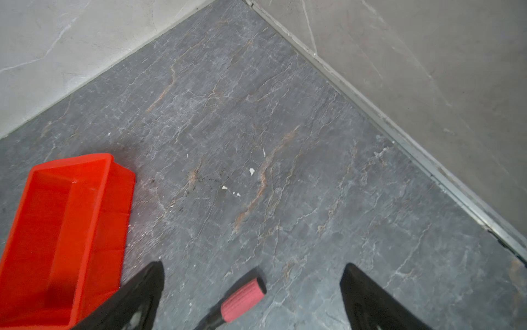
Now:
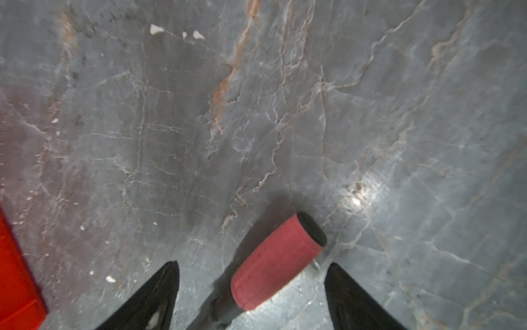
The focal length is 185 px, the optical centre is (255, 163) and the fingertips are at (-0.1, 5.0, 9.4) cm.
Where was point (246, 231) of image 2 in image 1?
[234, 282]
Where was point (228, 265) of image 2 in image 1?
[220, 299]
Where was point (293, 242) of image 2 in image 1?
[252, 289]
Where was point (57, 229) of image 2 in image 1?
[147, 254]
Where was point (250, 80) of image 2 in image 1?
[253, 216]
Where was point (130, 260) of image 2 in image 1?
[175, 282]
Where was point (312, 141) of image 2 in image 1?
[271, 248]
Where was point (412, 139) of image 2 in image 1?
[309, 259]
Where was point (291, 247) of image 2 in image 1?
[251, 291]
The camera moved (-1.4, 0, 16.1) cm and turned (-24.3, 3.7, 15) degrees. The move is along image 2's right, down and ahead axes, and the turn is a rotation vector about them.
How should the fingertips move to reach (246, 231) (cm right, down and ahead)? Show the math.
Same point in image 1: (234, 282)
Lens distortion: small, but non-square pixels can throw off triangulation
Depth ≈ 10.8 cm
Right of the camera ≈ -0.5 cm
Down from the camera ≈ 3.7 cm
From the fingertips = (right, down, depth) - fingertips = (-0.5, 3.7, 10.8) - (-0.1, 5.0, 9.4) = (-0.4, -1.3, 1.4) cm
Would the fingertips close on that exact spot? no
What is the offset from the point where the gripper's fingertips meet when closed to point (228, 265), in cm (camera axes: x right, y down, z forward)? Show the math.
Same point in image 1: (220, 299)
Lens distortion: small, but non-square pixels can throw off triangulation
Depth ≈ 11.3 cm
Right of the camera ≈ -1.6 cm
Down from the camera ≈ 5.9 cm
From the fingertips = (right, down, depth) - fingertips = (-1.6, 5.9, 11.3) - (-0.1, 5.0, 9.4) = (-1.5, 0.9, 1.9) cm
Would the fingertips close on that exact spot? maybe
